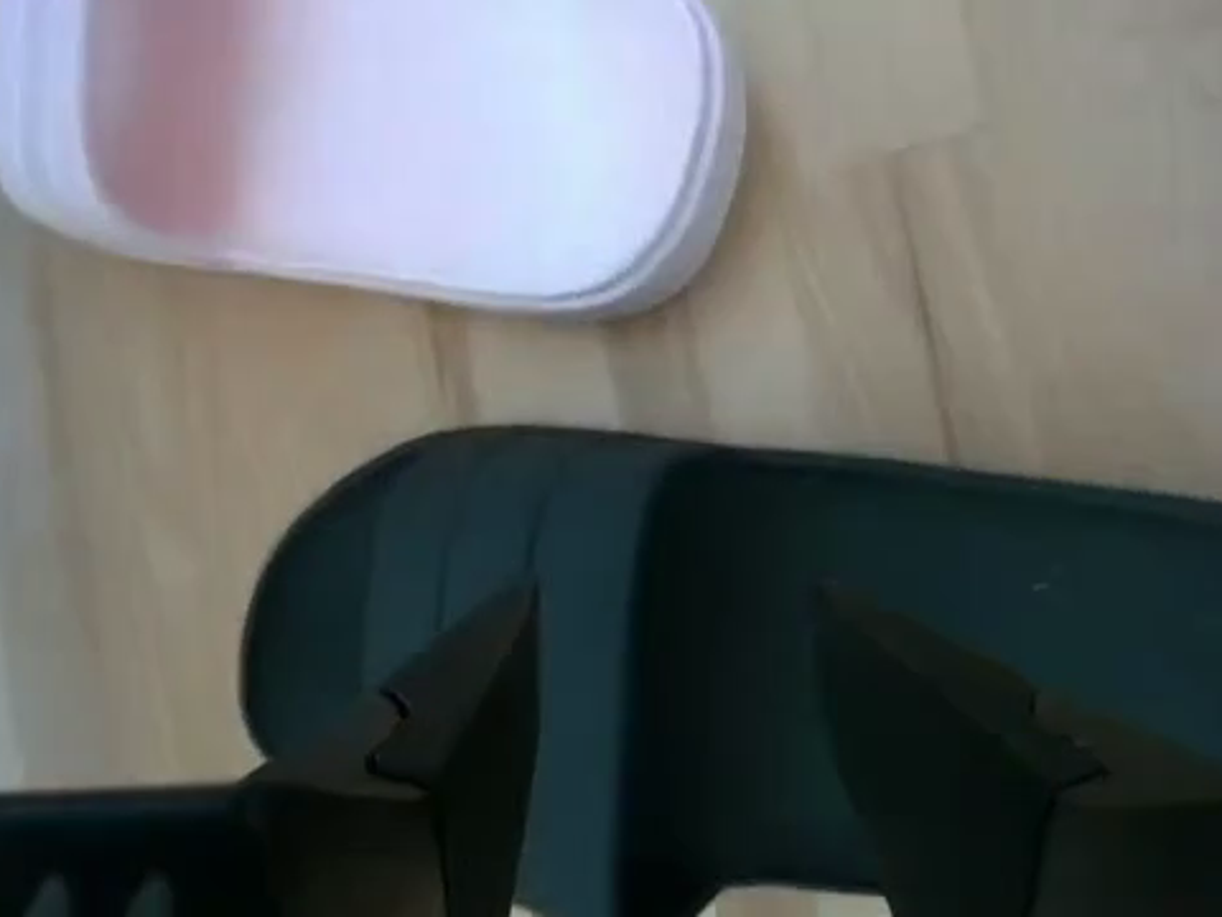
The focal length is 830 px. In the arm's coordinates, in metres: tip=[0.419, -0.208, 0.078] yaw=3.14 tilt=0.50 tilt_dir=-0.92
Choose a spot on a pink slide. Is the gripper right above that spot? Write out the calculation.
Pink slide: at (472, 151)
Where the gripper would land: (746, 571)
Offset right in the picture ≈ -0.057 m
Offset up in the picture ≈ 0.090 m
Picture right, in the arm's axes = (cos(yaw), sin(yaw)) = (cos(3.14), sin(3.14)) = (-1.000, 0.002)
Picture up, in the arm's axes = (-sin(yaw), cos(yaw)) = (-0.002, -1.000)
Move = offset right × picture right + offset up × picture up = -0.057 × (-1.000, 0.002) + 0.090 × (-0.002, -1.000) = (0.057, -0.090) m
Target = tip + move = (0.419, -0.208) + (0.057, -0.090) = (0.476, -0.298) m
Distance to move = √(0.057² + (-0.090)²) = 0.107 m
Lined up (within 0.02 m)? 0.107 ≥ 0.02, so no
